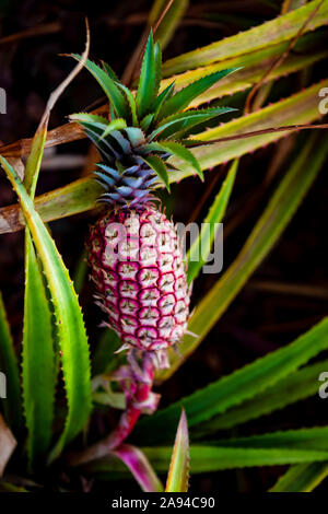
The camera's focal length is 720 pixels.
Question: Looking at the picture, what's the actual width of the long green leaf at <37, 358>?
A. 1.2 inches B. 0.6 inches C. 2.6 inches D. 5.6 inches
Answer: A

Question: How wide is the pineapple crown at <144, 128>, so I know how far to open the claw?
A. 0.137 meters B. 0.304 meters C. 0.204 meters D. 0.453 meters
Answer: A

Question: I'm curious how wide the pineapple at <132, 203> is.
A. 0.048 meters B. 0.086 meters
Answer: B

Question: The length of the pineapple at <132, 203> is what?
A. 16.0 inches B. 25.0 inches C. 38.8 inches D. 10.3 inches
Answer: D

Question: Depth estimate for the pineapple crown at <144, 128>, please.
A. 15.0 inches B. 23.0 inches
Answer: B

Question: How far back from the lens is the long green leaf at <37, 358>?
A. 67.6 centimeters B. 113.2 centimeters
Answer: A

